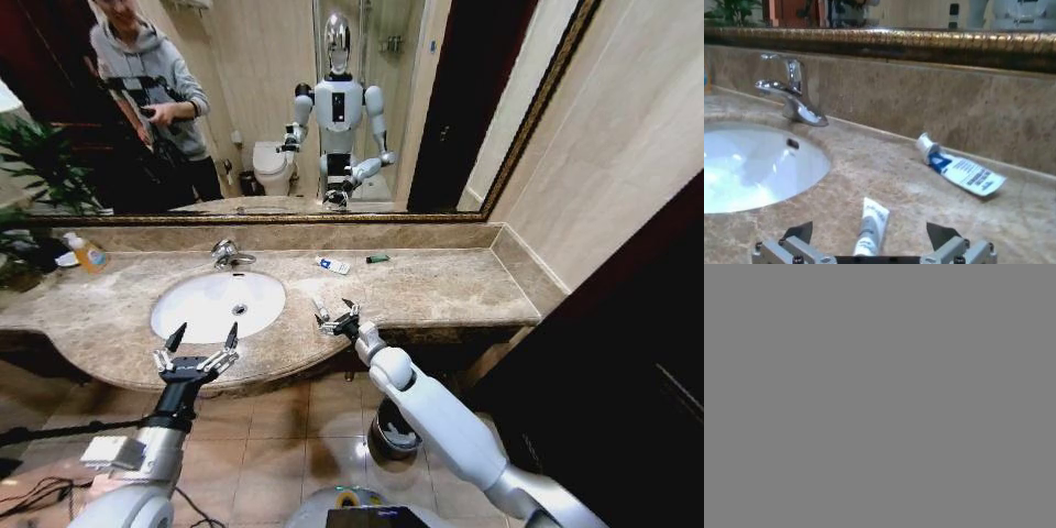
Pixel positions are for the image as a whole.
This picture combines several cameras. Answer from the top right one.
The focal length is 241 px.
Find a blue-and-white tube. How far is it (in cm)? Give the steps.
Position in the image: (959, 171)
Edge pixels: (917, 146), (996, 190)
Size in pixels = √((996 − 917)² + (190 − 146)²) = 90 px
Actual size ≈ 14.3 cm
Depth = focal length × actual size / size in pixels = 241 × 14.3 / 90 = 38.3 cm
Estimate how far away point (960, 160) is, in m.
0.409
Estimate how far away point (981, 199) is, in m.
0.346
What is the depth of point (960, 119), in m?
0.487
